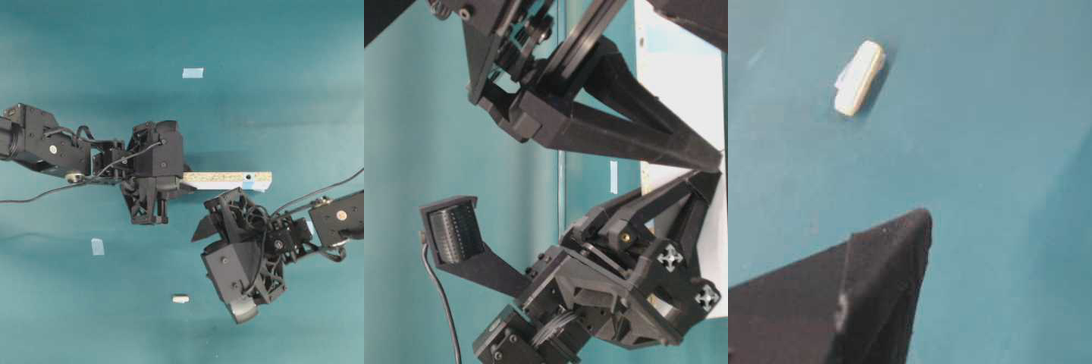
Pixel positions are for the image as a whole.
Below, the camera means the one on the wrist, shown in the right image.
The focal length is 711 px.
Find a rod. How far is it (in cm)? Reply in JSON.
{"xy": [859, 78], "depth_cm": 21.2}
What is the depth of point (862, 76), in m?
0.212
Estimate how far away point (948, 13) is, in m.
0.224
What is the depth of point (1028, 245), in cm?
22.0
